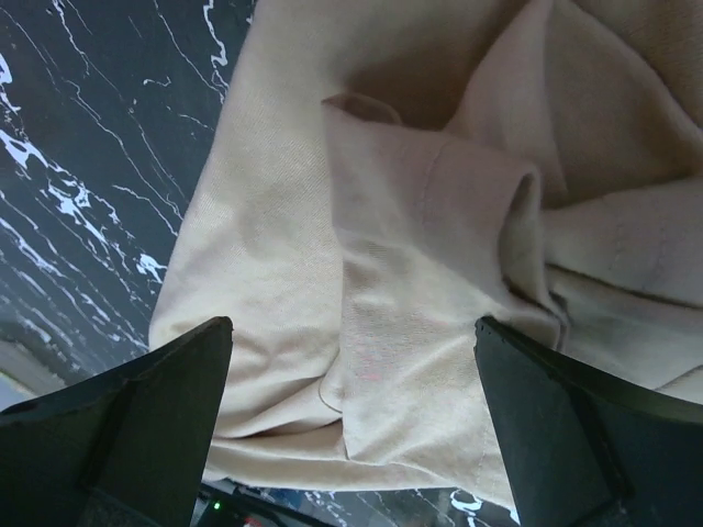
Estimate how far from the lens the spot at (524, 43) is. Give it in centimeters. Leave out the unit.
8.6
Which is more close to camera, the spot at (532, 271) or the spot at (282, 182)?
spot at (532, 271)
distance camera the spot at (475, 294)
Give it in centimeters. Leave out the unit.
12.3
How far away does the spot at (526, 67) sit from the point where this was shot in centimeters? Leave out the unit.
8.8
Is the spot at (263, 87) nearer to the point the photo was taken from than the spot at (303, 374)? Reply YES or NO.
YES
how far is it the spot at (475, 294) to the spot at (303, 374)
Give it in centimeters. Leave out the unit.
11.2
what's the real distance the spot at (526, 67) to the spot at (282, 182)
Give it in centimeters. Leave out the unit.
8.0
